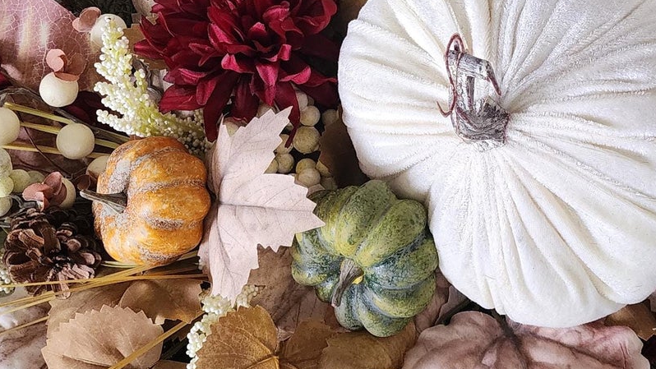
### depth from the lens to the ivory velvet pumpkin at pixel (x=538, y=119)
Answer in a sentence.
The distance between the lens and the ivory velvet pumpkin at pixel (x=538, y=119) is 458 mm.

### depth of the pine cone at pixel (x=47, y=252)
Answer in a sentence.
The distance between the lens and the pine cone at pixel (x=47, y=252) is 512 mm.

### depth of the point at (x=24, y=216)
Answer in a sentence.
The distance between the lens and the point at (x=24, y=216) is 517 mm.

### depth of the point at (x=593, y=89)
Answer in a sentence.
The distance between the lens and the point at (x=593, y=89) is 462 mm.

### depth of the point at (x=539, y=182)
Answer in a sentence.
The distance between the lens and the point at (x=539, y=182) is 463 mm.

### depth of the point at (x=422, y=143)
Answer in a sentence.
The distance between the lens and the point at (x=422, y=143) is 480 mm.

